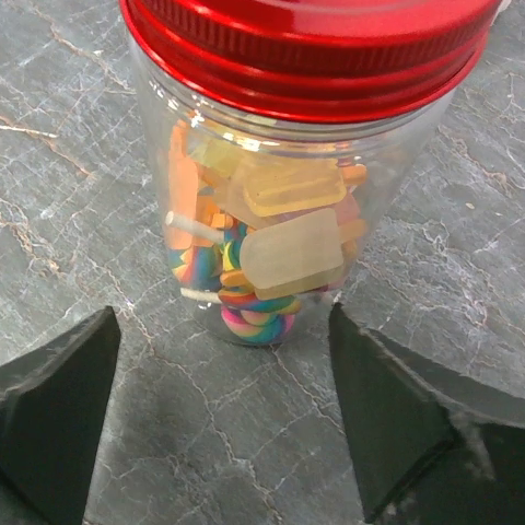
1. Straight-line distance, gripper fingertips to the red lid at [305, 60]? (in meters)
0.098
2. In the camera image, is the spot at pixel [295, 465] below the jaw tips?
yes
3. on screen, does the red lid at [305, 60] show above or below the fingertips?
above
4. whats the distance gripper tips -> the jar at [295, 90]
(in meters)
0.093
